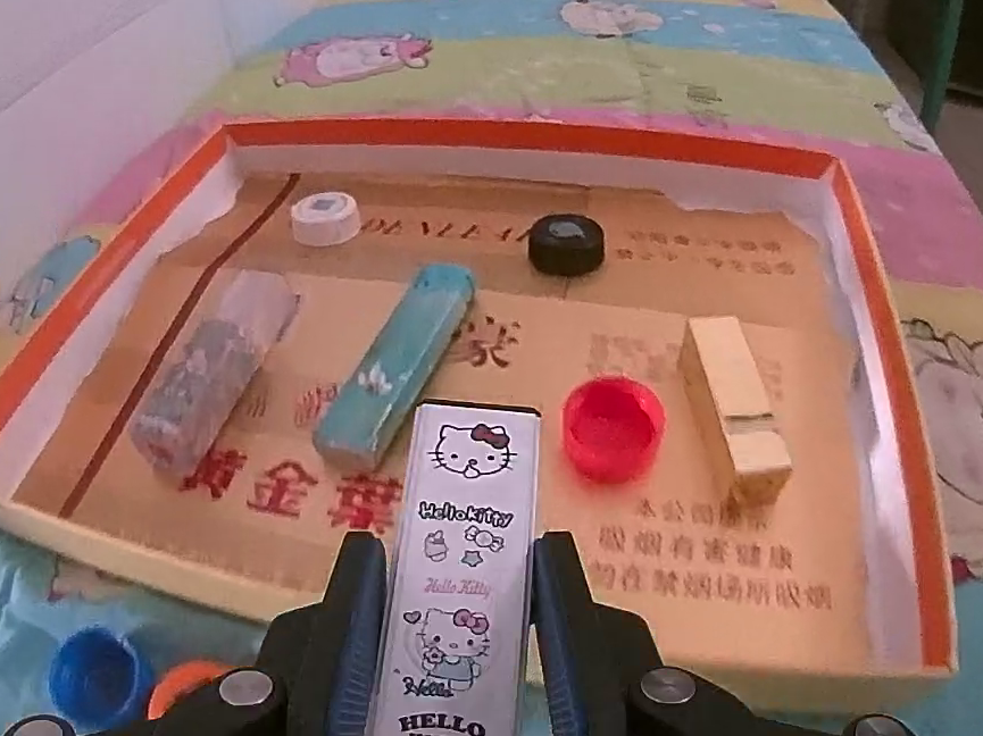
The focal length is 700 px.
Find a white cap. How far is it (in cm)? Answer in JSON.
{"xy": [325, 219], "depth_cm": 28.7}
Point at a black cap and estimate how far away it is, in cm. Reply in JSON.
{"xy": [568, 243], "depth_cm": 25.9}
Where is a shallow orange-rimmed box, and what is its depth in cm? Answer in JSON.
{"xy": [891, 320], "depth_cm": 19.5}
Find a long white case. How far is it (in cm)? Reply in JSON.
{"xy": [460, 594], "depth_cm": 11.4}
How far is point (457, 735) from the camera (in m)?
0.101
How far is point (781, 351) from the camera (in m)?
0.226
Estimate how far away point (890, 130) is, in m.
0.350
